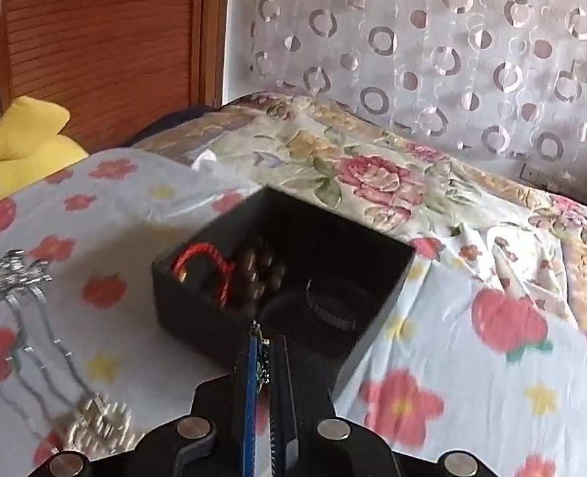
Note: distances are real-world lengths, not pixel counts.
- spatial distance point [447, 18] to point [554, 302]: 150.7cm
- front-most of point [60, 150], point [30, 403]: point [30, 403]
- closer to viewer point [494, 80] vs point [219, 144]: point [219, 144]
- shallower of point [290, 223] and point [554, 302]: point [290, 223]
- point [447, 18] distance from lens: 162.9cm
